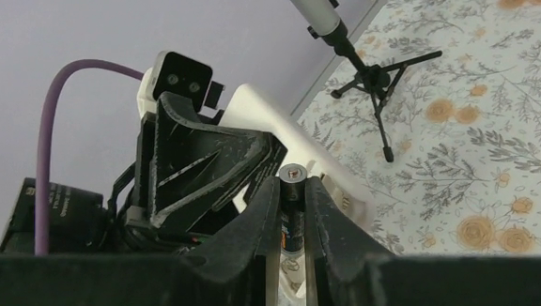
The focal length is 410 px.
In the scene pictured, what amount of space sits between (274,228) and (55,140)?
0.637 meters

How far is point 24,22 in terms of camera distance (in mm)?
566

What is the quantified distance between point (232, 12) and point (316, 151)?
593 mm

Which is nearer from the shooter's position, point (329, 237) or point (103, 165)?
point (329, 237)

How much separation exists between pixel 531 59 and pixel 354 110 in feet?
0.846

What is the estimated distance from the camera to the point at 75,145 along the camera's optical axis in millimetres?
659

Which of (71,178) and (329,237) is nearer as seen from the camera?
(329,237)

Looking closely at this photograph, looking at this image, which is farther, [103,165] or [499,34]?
[103,165]

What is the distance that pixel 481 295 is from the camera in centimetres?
3.1

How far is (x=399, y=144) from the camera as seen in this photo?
0.558 metres

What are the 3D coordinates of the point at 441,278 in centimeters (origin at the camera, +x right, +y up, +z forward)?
(1.4, -1.0, 3.2)

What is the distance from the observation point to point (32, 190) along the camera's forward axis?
0.287 m

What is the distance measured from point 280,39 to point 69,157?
41.9 cm

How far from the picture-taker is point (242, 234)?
92mm

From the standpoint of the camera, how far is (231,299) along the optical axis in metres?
0.046

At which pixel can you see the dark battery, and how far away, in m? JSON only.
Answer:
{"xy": [291, 178], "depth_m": 0.135}

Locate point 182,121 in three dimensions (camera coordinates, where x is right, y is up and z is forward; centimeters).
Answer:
(-5.2, 1.9, 24.7)

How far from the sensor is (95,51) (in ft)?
2.045
